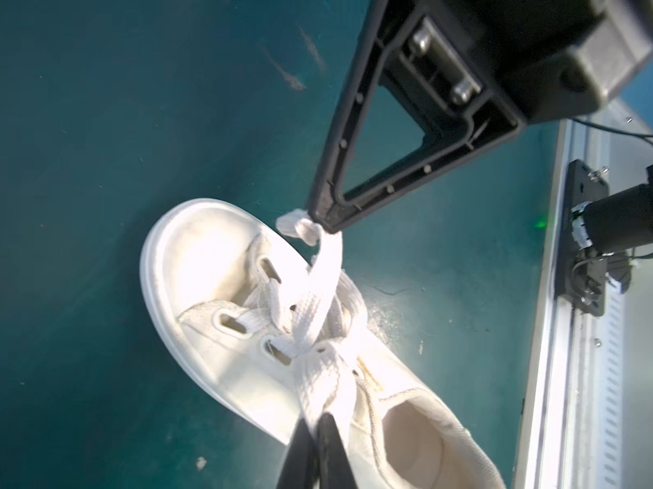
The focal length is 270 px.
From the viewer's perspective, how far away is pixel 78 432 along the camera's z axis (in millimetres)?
145

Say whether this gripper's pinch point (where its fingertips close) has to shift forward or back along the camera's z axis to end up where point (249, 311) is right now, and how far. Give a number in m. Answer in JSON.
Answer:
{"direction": "forward", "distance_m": 0.062}

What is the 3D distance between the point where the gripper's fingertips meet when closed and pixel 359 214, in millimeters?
76

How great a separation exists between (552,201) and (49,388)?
51.5cm

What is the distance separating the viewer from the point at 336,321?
0.129 m

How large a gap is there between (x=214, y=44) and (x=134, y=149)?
0.117 meters

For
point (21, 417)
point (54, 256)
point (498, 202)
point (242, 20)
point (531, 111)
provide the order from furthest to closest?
point (498, 202) > point (242, 20) > point (54, 256) > point (21, 417) > point (531, 111)

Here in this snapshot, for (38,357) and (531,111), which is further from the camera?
(38,357)

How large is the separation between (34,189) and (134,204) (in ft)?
0.181

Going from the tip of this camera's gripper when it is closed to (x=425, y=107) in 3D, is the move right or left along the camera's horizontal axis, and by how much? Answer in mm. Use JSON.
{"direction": "right", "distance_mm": 41}

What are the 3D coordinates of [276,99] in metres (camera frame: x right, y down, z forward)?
(-0.046, -0.121, 0.255)

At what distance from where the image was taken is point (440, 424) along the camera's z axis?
0.150 m

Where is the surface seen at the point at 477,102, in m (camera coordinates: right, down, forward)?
(0.050, -0.044, 0.097)

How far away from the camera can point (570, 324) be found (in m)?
0.321

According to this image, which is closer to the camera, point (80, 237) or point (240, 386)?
point (240, 386)

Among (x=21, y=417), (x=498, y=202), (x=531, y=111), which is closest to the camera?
(x=531, y=111)

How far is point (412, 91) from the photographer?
109mm

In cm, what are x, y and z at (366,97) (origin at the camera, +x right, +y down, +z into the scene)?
(1.4, -4.9, 10.3)

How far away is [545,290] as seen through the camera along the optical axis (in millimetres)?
320

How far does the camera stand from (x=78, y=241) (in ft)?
0.562

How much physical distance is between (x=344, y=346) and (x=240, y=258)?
0.267 feet

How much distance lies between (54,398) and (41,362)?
0.021m

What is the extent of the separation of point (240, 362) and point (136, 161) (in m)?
0.157

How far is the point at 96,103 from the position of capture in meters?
0.199

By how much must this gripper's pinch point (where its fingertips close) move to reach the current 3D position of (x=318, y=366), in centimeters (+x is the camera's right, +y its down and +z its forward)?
(0.1, -1.2, 1.7)

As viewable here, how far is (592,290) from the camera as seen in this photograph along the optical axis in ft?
1.089

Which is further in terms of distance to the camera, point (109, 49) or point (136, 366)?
point (109, 49)
